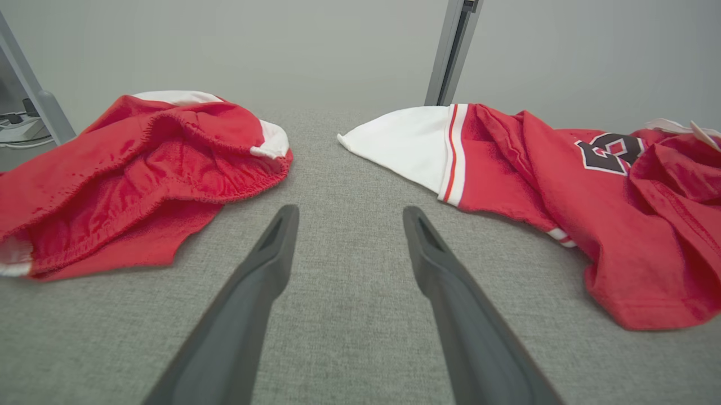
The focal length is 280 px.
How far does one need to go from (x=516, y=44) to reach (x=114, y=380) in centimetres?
75.5

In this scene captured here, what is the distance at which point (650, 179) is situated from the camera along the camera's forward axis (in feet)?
0.737

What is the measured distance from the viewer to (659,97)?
1.992ft

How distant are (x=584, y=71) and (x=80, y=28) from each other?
3.720 feet

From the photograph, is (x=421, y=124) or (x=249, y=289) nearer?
(x=249, y=289)

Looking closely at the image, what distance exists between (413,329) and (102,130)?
288 millimetres

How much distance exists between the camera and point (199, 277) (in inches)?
6.39

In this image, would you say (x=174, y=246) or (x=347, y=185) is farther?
(x=347, y=185)

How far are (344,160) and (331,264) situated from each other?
12.1 centimetres

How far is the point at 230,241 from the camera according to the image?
18.3cm

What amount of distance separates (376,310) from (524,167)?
178mm

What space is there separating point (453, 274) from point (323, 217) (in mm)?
140

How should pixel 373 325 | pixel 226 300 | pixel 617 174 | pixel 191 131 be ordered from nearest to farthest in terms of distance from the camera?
1. pixel 226 300
2. pixel 373 325
3. pixel 191 131
4. pixel 617 174

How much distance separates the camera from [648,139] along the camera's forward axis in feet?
0.814

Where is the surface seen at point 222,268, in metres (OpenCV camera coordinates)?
(-0.084, 0.046, 0.167)

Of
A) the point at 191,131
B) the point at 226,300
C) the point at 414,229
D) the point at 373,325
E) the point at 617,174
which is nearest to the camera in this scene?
the point at 226,300

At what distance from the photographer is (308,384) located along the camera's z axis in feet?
0.418

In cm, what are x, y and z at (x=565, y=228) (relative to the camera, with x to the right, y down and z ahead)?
(14.4, 2.4, 18.8)

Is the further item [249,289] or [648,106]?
[648,106]

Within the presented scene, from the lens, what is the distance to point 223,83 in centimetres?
65.2

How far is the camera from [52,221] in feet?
0.527

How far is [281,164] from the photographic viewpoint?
21.9 cm

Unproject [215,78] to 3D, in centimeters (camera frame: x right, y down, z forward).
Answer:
(-34.1, -27.5, 64.4)
